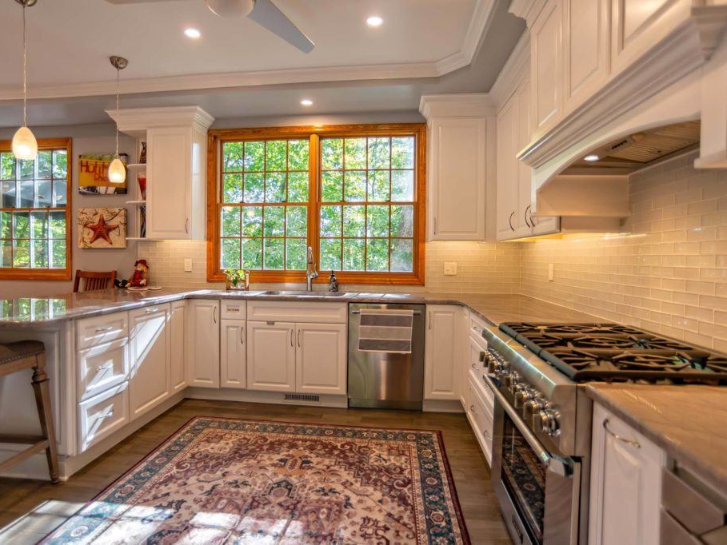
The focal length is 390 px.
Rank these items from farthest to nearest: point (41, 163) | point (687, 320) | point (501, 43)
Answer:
1. point (41, 163)
2. point (501, 43)
3. point (687, 320)

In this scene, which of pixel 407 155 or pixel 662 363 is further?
pixel 407 155

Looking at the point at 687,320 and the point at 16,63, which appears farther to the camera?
the point at 16,63

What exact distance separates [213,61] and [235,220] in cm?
146

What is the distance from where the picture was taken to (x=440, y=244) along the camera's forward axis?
11.9 ft

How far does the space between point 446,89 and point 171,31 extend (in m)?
2.05

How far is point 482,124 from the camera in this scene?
10.8 feet

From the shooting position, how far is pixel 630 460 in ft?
2.94

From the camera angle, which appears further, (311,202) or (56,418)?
(311,202)

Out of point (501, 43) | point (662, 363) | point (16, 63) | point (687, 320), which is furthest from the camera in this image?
point (16, 63)

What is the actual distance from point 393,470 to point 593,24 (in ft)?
7.46

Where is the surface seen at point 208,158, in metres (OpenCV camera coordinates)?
(-1.54, -1.13, 3.84)

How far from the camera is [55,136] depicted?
3.98m

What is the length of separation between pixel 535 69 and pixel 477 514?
2210mm

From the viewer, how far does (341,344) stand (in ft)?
10.4

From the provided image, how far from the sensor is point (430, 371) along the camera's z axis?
3124 millimetres

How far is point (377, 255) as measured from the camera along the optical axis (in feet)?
12.4

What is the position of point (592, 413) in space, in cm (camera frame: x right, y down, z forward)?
(61, 37, 106)

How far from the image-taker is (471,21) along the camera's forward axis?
250cm

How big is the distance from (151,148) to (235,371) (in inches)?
87.0

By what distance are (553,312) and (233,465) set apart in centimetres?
211

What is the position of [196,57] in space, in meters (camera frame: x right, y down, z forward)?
(-1.25, -1.61, 2.89)

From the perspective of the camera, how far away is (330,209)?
12.5 feet
